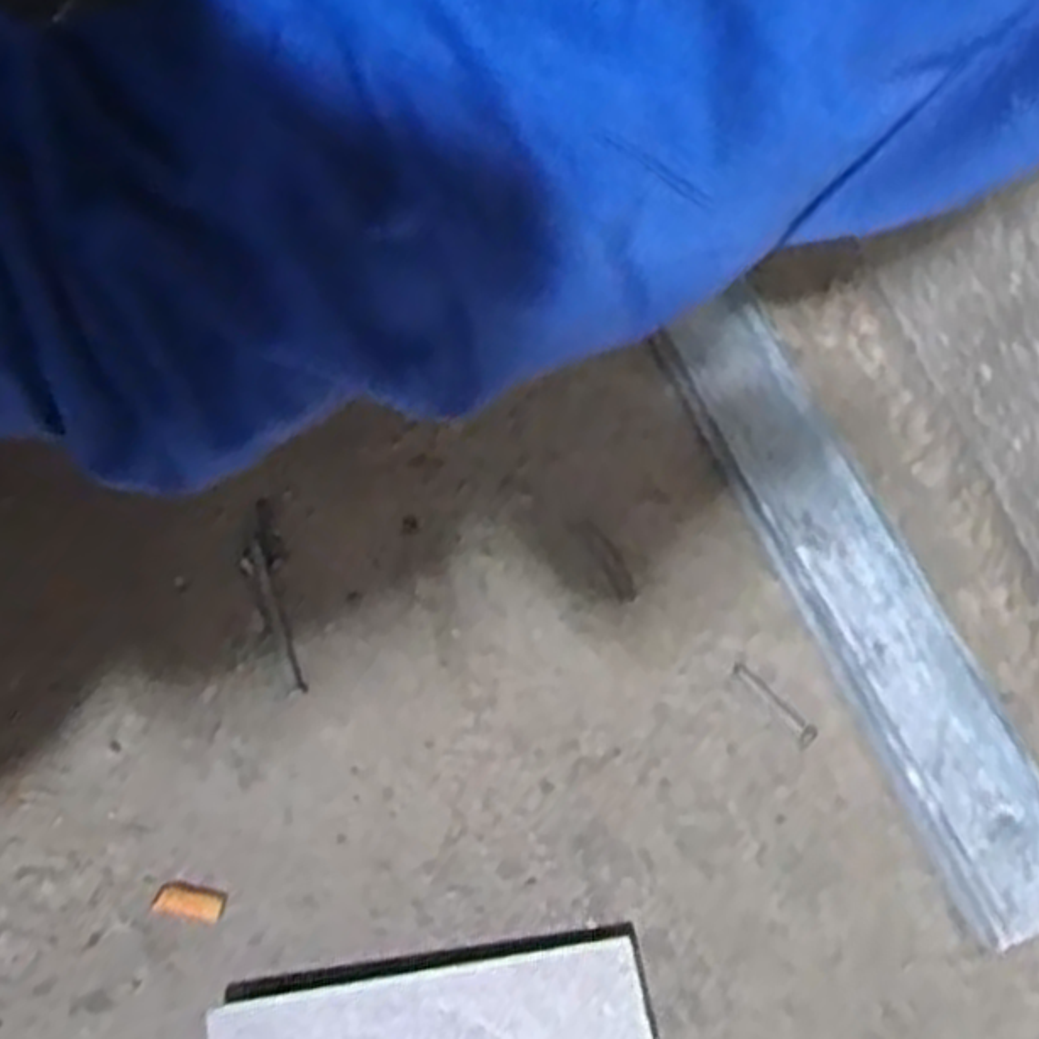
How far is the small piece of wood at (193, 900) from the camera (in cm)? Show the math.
Endpoints: (155, 893), (225, 909)
Real span ≈ 2.7 cm
Span in the image = √((225 − 155)² + (909 − 893)²) = 72 px
Focal length ≈ 1330 px
Distance from the camera = focal length × real span / span in the image = 1330 × 2.7 / 72 = 49.9 cm
